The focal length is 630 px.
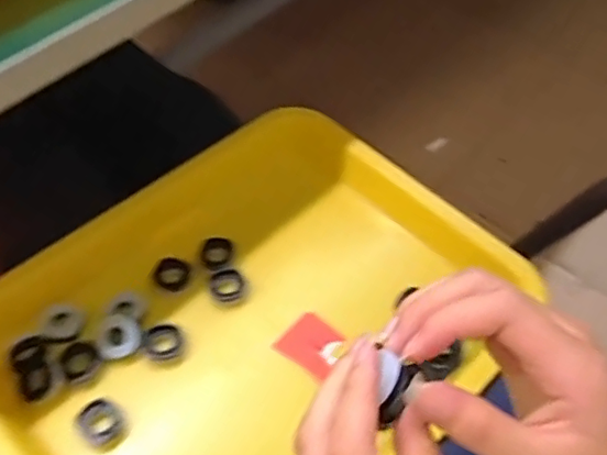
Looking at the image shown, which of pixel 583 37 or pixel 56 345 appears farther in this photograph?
pixel 583 37

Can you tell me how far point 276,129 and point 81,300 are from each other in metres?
0.194

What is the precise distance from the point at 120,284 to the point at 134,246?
2.8 cm

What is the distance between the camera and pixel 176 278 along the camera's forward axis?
433 millimetres

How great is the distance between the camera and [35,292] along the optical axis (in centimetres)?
41.0

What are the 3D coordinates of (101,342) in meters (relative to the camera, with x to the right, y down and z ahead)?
(-0.128, 0.073, 0.399)

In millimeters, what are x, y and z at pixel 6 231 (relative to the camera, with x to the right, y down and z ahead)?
(-275, 4, 580)

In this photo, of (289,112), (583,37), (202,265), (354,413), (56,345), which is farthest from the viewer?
(583,37)

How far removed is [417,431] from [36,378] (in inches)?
9.82

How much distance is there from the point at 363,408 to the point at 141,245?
0.273 metres

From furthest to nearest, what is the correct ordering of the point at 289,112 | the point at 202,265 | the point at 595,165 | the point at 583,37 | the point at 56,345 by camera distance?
the point at 595,165, the point at 583,37, the point at 289,112, the point at 202,265, the point at 56,345

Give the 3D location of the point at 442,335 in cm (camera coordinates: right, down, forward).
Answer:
(5.2, 4.1, 23.5)

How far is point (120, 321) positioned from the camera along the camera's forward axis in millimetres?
403

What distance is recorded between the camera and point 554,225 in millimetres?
505

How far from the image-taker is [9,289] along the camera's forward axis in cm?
40.0

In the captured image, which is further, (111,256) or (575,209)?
(575,209)

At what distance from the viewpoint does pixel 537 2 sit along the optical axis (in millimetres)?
1748

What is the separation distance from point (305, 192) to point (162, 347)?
171mm

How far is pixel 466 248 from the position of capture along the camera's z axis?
0.454m

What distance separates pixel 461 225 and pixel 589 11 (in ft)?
5.142

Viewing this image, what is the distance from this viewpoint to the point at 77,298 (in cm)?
42.6

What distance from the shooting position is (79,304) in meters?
0.425
